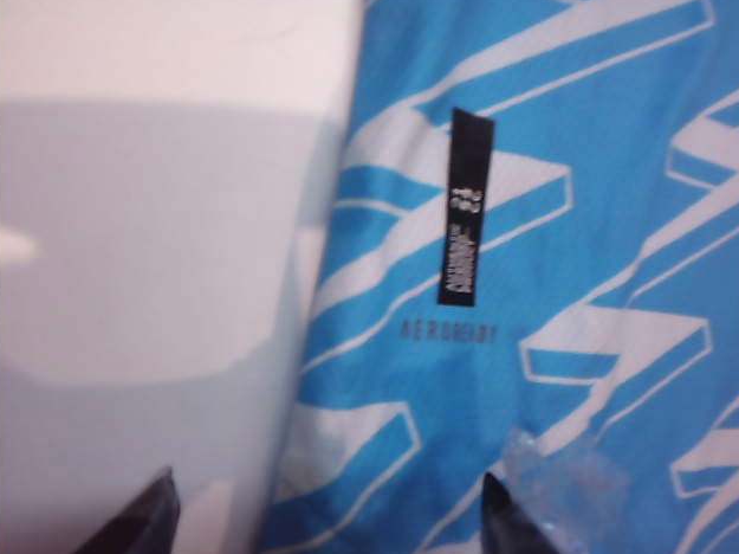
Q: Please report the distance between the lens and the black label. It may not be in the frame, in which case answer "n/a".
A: 14.4 cm
